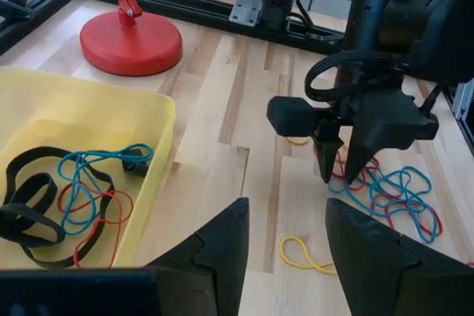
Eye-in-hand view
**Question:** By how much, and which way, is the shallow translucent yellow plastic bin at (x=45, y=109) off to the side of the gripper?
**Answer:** 269 millimetres left

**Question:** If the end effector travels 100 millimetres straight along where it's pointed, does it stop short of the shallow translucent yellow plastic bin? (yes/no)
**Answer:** yes

